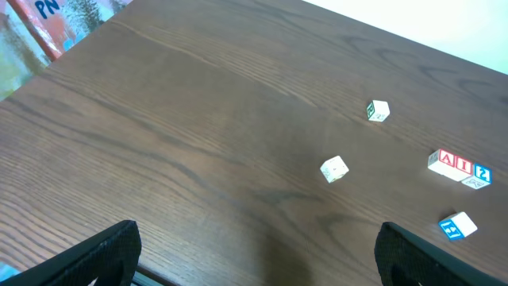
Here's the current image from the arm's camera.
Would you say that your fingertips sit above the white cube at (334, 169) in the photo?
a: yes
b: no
b
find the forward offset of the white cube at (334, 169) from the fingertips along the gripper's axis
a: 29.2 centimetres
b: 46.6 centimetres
a
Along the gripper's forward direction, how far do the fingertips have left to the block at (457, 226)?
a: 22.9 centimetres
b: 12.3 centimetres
a
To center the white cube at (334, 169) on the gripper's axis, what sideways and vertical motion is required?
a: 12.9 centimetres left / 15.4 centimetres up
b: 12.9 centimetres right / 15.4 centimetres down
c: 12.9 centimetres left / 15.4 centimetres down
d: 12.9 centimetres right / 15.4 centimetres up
b
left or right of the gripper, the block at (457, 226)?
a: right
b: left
a
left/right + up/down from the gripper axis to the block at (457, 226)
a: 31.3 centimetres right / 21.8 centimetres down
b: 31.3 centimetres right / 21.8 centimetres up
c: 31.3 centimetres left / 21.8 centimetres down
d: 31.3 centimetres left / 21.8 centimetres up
a
